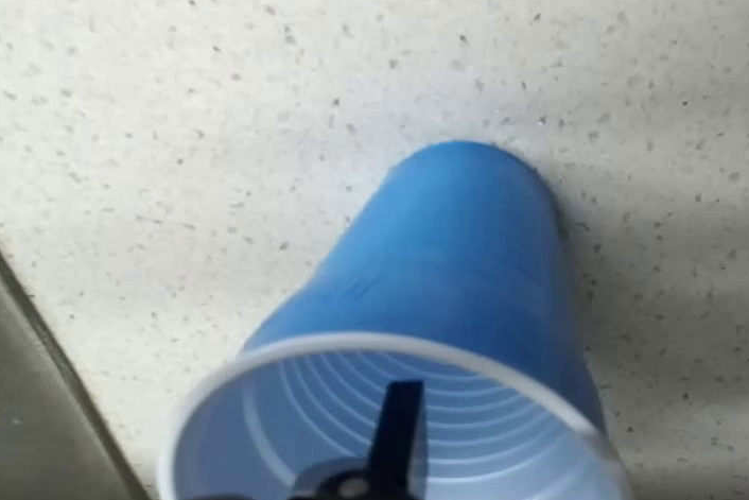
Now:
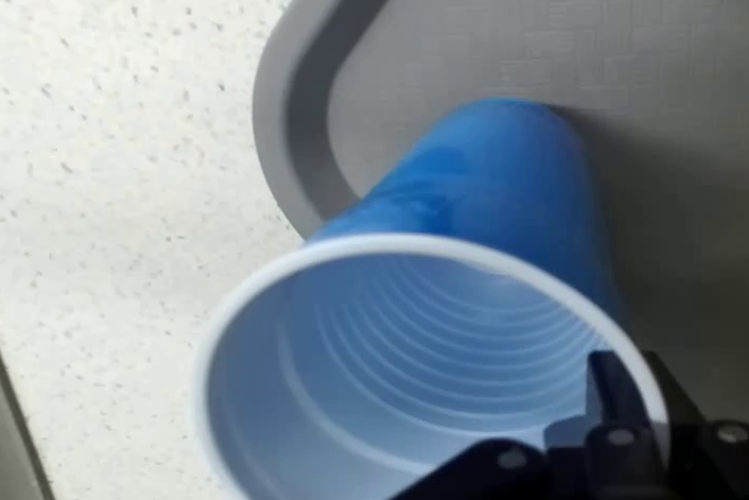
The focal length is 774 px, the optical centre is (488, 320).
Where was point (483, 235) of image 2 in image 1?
moved
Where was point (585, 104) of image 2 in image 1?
out of view
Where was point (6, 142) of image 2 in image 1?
out of view
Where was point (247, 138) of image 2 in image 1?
out of view
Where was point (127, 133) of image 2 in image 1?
out of view
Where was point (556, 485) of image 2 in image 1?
on the gripper
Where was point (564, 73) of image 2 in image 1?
out of view
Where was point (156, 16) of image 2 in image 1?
out of view
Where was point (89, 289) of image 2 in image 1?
out of view
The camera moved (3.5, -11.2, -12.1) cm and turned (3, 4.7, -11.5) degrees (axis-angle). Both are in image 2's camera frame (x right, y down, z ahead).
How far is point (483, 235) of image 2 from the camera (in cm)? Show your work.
Match in image 1: it moved, so can't triangulate
Depth by eye: about 13.2 cm
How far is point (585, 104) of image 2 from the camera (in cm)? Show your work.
Match in image 1: out of view, so can't triangulate
Depth by eye: about 24.4 cm
